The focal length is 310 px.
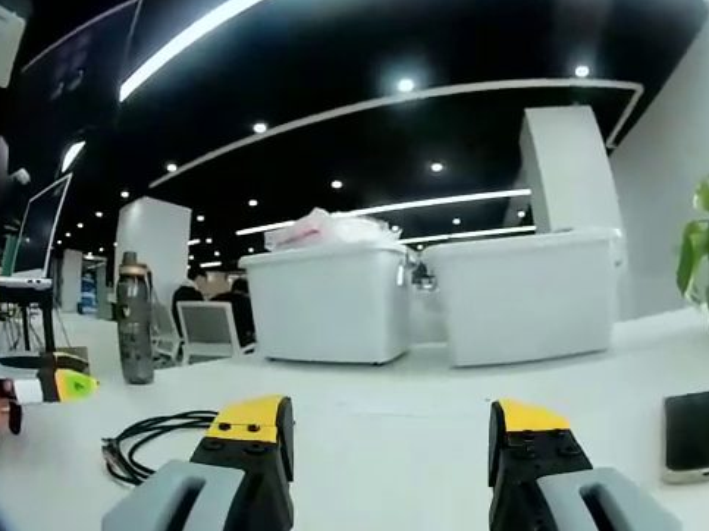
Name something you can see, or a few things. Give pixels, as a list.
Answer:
- laptop [34,235]
- phone [702,433]

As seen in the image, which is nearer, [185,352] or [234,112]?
[185,352]

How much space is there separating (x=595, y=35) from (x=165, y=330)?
473.9cm

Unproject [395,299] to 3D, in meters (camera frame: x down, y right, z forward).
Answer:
(0.079, 0.093, 0.699)

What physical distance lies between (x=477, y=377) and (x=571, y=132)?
113.50 inches

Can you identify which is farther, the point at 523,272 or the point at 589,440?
the point at 523,272

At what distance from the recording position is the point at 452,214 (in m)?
4.93

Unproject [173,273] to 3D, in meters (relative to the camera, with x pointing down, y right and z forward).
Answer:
(0.157, -2.976, 4.472)

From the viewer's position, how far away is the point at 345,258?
0.67 m

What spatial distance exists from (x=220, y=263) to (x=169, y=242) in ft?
4.27

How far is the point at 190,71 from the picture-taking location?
2202 millimetres

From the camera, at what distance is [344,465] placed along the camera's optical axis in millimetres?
233

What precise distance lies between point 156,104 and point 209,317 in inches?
96.99

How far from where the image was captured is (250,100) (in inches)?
107.88

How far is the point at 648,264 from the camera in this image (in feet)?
7.67

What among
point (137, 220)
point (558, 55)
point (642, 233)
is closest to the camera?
point (558, 55)

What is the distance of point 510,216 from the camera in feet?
15.30

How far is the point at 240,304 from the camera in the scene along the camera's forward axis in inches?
92.78
